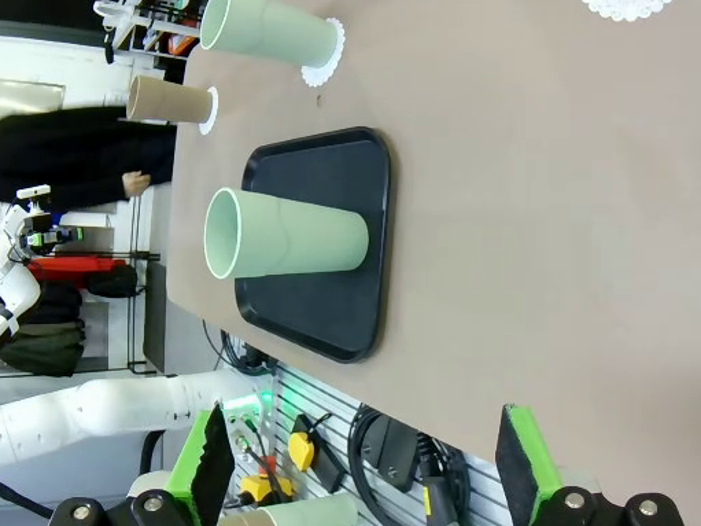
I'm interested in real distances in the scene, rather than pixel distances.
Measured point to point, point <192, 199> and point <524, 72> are seventy-six centimetres apart.
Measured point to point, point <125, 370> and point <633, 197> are four hundred fifty-four centimetres apart.
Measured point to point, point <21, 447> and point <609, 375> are ninety-one centimetres apart.
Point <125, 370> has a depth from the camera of four hundred thirteen centimetres.
